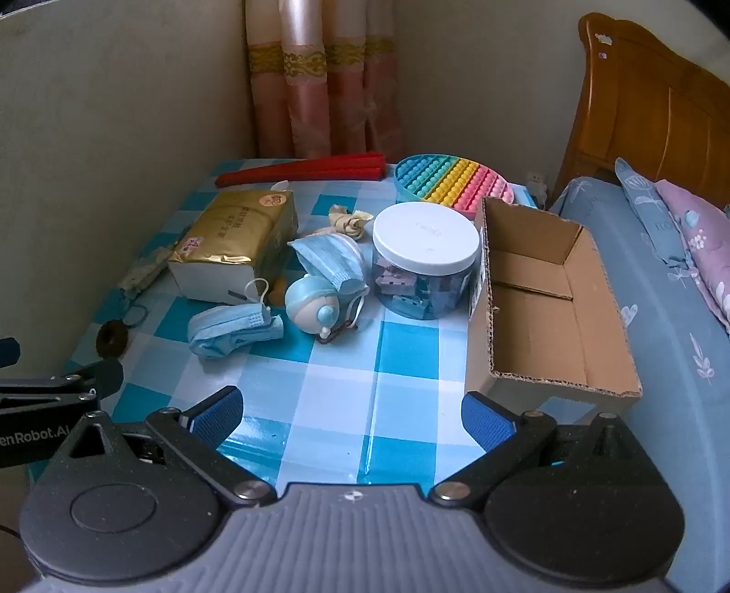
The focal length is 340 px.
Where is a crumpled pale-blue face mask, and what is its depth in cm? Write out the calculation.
Location: (232, 331)
Edge pixels: (226, 305), (240, 347)
Size in the image = √((240 - 226)² + (347 - 305)²) = 44 px
True size ≈ 3.7 cm
Depth = focal length × true size / size in the image = 340 × 3.7 / 44 = 28.6 cm
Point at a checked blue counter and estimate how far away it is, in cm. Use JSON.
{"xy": [401, 361], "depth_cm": 27.9}
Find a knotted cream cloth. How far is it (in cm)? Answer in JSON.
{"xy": [348, 222], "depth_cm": 37.4}
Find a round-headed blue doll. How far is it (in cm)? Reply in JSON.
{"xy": [312, 307], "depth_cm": 26.9}
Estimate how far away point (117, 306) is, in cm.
31.7
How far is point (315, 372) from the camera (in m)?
0.271
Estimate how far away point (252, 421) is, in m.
0.240
